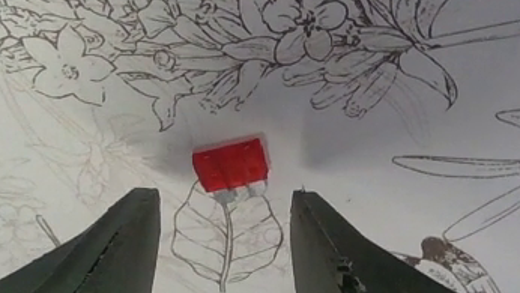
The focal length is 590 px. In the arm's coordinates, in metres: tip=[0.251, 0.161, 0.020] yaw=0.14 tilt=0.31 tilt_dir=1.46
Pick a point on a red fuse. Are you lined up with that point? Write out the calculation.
Red fuse: at (233, 166)
Going straight down, the gripper lands at: (208, 173)
Offset right in the image ≈ 0.006 m
Offset up in the image ≈ 0.002 m
Image right, in the arm's axes = (cos(yaw), sin(yaw)) = (cos(0.14), sin(0.14)) = (0.990, 0.140)
Image up, in the arm's axes = (-sin(yaw), cos(yaw)) = (-0.140, 0.990)
Move = offset right * image right + offset up * image up = 0.006 * (0.990, 0.140) + 0.002 * (-0.140, 0.990) = (0.006, 0.003) m
New position = tip + move = (0.251, 0.161) + (0.006, 0.003) = (0.257, 0.164) m
Length of the move = sqrt(0.006^2 + 0.003^2) = 0.007 m
Lined up (within 0.02 m)? 0.007 < 0.02, so yes
